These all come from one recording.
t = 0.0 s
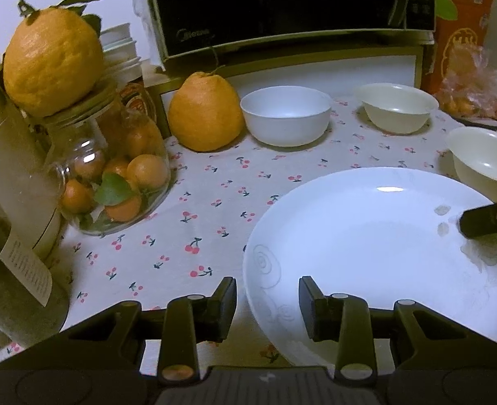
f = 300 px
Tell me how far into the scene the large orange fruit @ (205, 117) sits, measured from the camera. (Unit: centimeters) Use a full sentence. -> The large orange fruit @ (205, 117) appears at a camera distance of 33.2 cm.
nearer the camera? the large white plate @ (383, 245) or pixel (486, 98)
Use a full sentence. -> Between pixel (486, 98) and the large white plate @ (383, 245), the nearer to the camera turns out to be the large white plate @ (383, 245).
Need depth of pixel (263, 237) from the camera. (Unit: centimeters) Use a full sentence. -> The distance from the camera to pixel (263, 237) comes out to 18.0 cm.
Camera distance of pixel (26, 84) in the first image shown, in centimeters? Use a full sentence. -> By my estimate, pixel (26, 84) in the first image shown is 17.6 cm from the camera.
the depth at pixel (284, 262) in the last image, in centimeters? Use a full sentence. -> Measured from the camera, pixel (284, 262) in the last image is 17.8 cm away.
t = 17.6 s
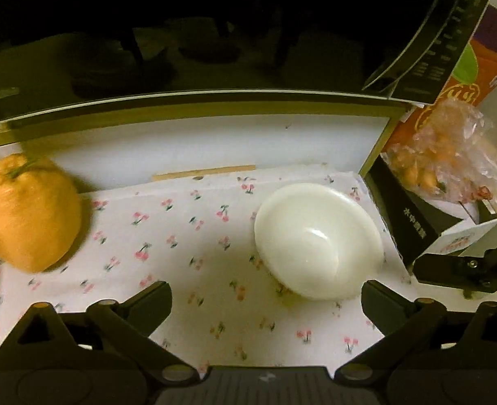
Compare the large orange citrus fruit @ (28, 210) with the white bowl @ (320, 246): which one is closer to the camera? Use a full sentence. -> In this photo, of the large orange citrus fruit @ (28, 210) and the white bowl @ (320, 246), the one closer to the camera is the large orange citrus fruit.
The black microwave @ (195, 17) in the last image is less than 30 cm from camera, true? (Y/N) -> Y
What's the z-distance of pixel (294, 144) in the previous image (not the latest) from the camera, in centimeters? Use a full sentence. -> The photo places pixel (294, 144) in the previous image (not the latest) at a depth of 33.7 cm.
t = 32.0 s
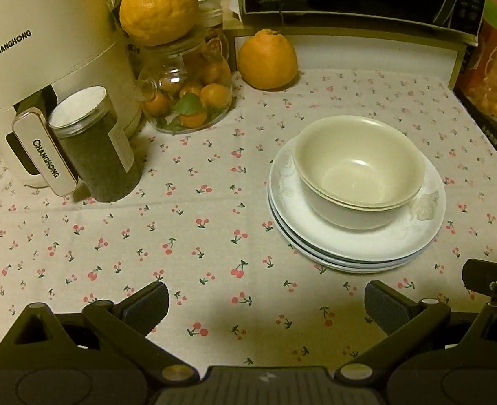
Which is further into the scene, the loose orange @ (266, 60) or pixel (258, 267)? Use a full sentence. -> Given the loose orange @ (266, 60) and pixel (258, 267), the farther one from the lens is the loose orange @ (266, 60).
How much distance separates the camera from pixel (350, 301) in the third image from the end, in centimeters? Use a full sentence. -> Pixel (350, 301) in the third image from the end lies at roughly 9.1 cm from the camera.
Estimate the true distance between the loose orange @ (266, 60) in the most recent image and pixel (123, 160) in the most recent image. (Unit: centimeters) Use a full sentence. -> The segment joining the loose orange @ (266, 60) in the most recent image and pixel (123, 160) in the most recent image has a length of 25.3 cm.
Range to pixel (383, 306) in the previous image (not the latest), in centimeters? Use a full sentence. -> Seen from the camera, pixel (383, 306) in the previous image (not the latest) lies at a depth of 10.7 cm.
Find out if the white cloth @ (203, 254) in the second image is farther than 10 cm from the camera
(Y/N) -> Y
